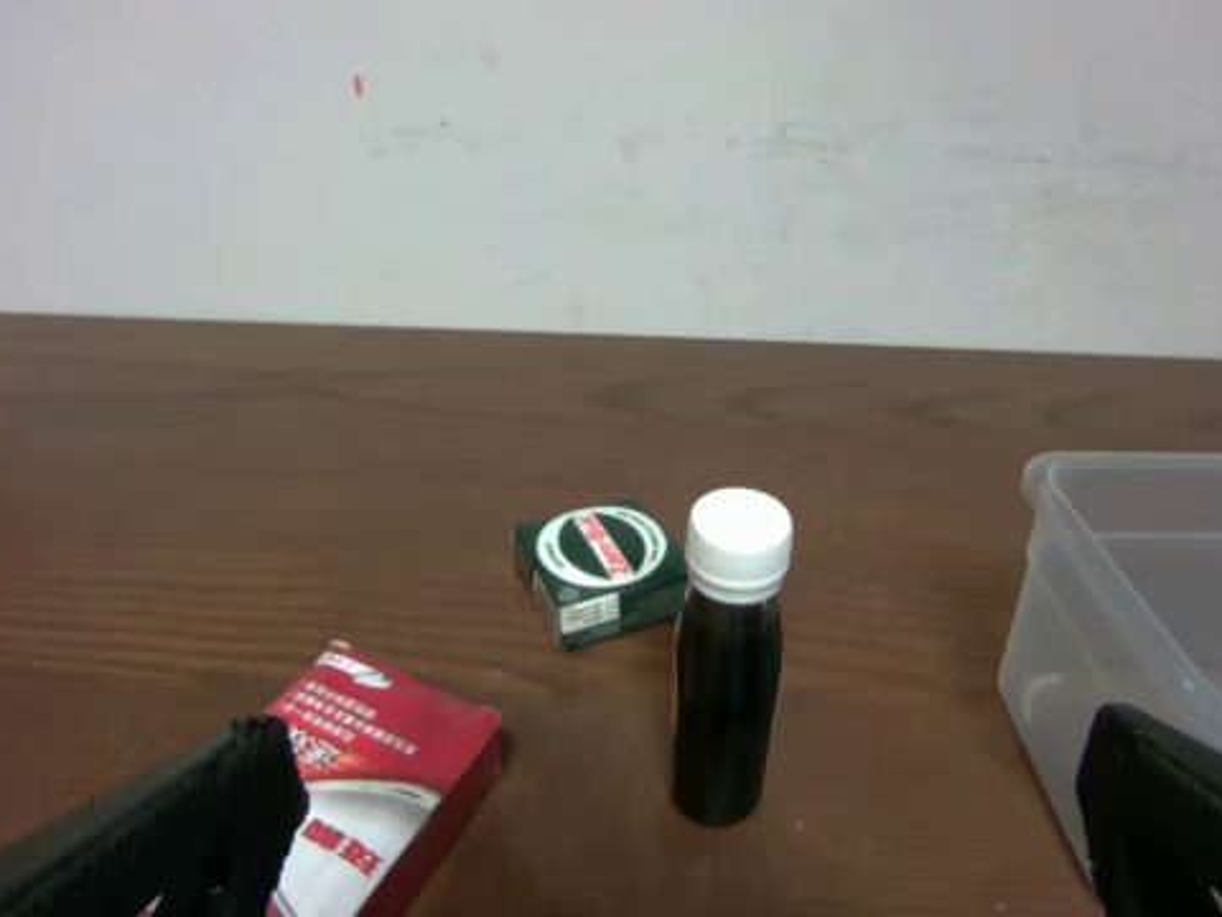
**width of the bottle more than 2 inches?**
No

**If the small green box at pixel (599, 561) marks the destination, how far should the bottle at pixel (742, 531) travel left/right, up/down and forward/back as the camera sees it?**
2.0 inches to the left; 0.9 inches down; 4.7 inches forward

